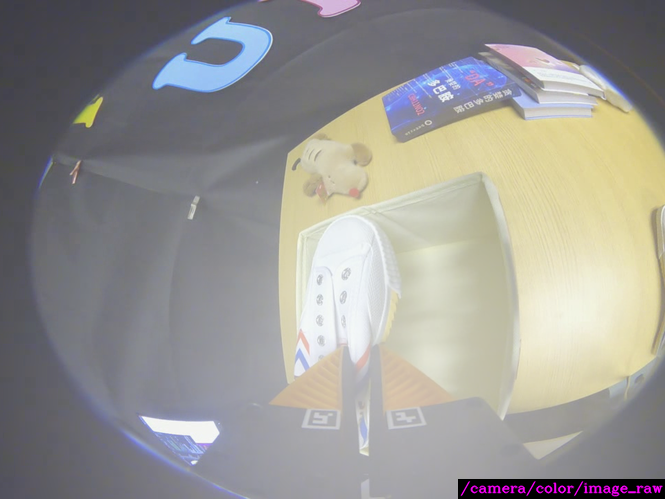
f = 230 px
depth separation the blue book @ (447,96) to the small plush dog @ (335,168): 15.2 centimeters
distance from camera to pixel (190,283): 74.6 centimeters
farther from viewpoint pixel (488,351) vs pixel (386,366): Pixel (488,351)
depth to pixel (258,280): 91.7 centimeters
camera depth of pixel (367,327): 13.6 centimeters
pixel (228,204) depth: 94.0 centimeters
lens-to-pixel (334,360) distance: 12.1 centimeters
